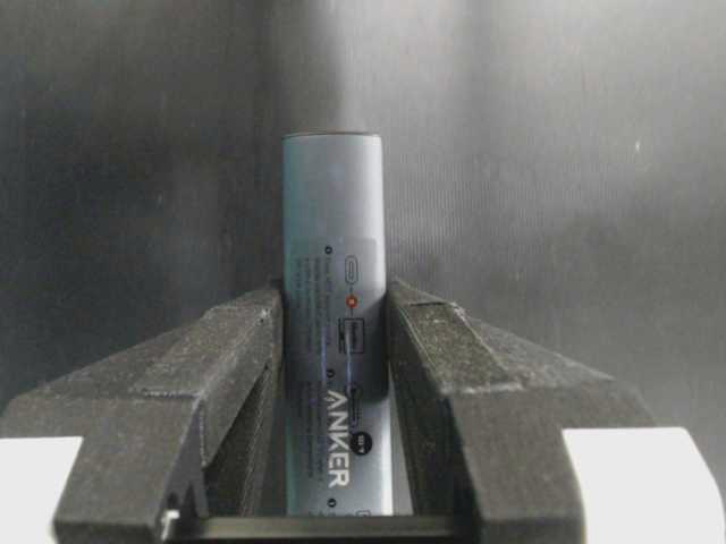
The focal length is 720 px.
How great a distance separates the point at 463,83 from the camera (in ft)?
0.675

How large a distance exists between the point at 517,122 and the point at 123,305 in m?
0.121

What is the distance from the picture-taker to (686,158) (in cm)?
21.3

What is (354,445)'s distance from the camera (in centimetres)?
15.2

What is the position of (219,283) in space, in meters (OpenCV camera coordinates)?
(-0.035, 0.004, 0.194)

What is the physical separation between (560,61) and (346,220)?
0.098 m

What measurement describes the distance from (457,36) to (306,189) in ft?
0.268

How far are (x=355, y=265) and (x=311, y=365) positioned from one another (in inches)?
0.91

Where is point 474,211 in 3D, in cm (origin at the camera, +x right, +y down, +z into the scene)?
(3.5, -1.6, 20.5)

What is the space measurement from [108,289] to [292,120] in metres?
0.067

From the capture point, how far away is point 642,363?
0.209 meters

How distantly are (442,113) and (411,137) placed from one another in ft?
0.038

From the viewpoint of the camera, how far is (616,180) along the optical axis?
21.1 centimetres

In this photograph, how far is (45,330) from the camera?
0.617ft

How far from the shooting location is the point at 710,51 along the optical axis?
0.217 metres

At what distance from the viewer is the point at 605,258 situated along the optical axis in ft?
0.685

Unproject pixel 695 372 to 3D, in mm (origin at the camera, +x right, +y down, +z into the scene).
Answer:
(102, 31, 211)

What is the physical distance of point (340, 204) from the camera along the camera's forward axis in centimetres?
15.4
